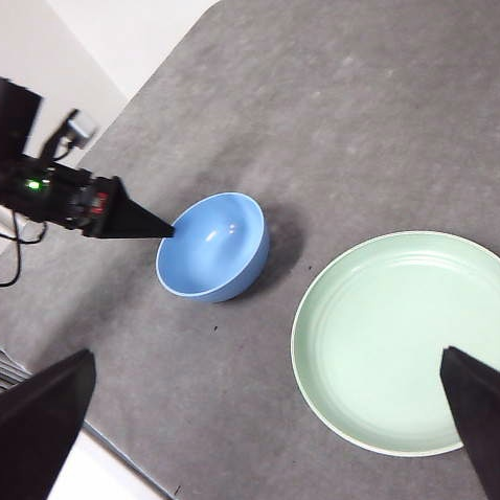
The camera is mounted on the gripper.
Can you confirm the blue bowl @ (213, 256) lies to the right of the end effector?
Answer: no
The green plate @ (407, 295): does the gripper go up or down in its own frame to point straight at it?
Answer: down
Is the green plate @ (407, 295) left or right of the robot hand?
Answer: right
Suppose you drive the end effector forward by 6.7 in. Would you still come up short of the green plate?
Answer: yes
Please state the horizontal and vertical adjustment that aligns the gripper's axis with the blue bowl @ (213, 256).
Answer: left: 2.5 in, down: 5.3 in
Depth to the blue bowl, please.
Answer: 21.7 in
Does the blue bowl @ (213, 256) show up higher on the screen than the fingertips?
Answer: yes
